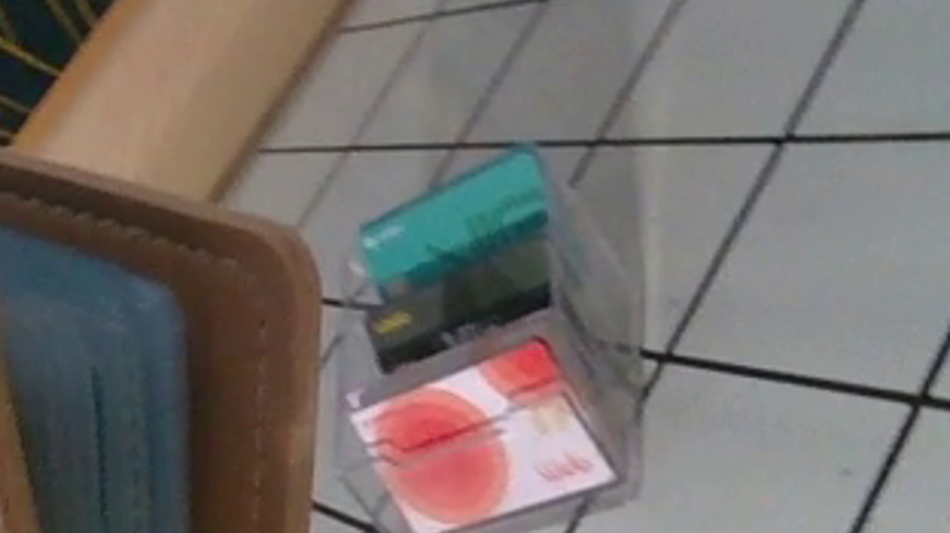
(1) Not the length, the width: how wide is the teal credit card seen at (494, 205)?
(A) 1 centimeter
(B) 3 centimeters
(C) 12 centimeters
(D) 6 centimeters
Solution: B
